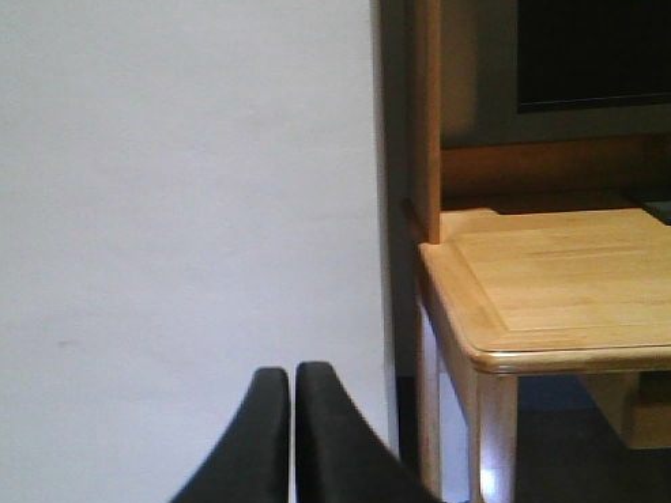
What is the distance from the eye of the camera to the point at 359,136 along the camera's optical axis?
830mm

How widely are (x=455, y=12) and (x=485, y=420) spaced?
0.659m

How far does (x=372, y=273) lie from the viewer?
89.3 centimetres

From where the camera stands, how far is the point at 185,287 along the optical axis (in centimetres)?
78.6

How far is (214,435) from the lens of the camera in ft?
2.862

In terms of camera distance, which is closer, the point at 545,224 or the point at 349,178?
the point at 349,178

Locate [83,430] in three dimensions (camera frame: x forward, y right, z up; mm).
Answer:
(853, -322, -229)

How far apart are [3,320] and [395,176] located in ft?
1.987

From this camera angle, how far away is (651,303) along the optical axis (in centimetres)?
68.0

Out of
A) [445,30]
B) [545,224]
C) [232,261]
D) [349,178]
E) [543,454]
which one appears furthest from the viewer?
[543,454]

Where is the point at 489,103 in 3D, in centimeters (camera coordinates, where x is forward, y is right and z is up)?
(110.0, 24.4, 23.6)

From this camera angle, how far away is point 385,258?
880 millimetres

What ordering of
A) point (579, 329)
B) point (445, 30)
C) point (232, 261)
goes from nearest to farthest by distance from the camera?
point (579, 329) < point (232, 261) < point (445, 30)

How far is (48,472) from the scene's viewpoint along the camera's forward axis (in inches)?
34.06

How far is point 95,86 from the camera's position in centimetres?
80.1

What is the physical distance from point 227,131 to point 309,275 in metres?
0.211

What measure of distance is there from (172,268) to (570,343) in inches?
16.87

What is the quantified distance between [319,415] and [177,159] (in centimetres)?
77.2

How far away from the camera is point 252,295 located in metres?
0.793

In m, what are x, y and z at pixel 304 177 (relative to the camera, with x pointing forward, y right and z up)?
(0.847, -0.039, 0.093)

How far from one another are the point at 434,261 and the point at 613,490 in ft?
3.090

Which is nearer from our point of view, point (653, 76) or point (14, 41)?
point (14, 41)

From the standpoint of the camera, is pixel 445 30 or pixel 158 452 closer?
pixel 158 452
